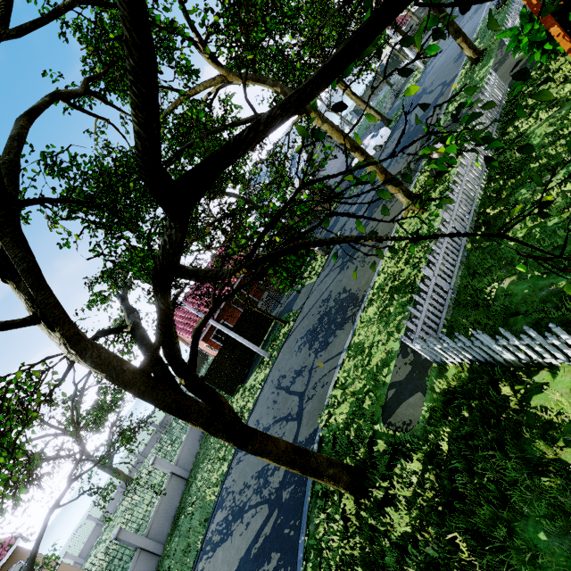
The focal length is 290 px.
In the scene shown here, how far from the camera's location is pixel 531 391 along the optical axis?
4.64 m

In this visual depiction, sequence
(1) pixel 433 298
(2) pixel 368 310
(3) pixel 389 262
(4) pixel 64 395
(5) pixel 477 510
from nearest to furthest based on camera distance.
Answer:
1. (5) pixel 477 510
2. (4) pixel 64 395
3. (1) pixel 433 298
4. (2) pixel 368 310
5. (3) pixel 389 262

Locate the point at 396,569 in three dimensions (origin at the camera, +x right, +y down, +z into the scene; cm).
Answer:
(186, 477, 479)

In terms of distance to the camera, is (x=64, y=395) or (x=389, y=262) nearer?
(x=64, y=395)

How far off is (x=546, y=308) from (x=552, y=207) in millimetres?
2747

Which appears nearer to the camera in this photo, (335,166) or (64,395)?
(64,395)

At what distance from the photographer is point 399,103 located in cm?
3048

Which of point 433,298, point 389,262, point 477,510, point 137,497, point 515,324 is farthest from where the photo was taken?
point 137,497

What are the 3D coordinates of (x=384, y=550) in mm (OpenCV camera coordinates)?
(1861, 4964, 5340)

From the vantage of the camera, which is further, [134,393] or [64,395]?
[64,395]

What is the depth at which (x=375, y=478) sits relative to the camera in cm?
644

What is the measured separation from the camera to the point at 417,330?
6574 millimetres

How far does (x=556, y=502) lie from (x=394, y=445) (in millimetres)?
3218

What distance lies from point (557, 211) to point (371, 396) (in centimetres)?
604

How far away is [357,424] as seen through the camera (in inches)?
303

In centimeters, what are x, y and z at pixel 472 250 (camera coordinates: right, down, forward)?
(511, -96, 780)

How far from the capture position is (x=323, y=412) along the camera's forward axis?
372 inches

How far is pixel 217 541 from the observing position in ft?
34.8

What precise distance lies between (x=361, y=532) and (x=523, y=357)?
4522 mm

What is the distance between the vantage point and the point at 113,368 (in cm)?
445

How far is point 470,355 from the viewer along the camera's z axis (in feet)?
18.1

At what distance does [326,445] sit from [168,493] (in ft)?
44.0

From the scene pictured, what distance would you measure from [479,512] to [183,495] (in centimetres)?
1733
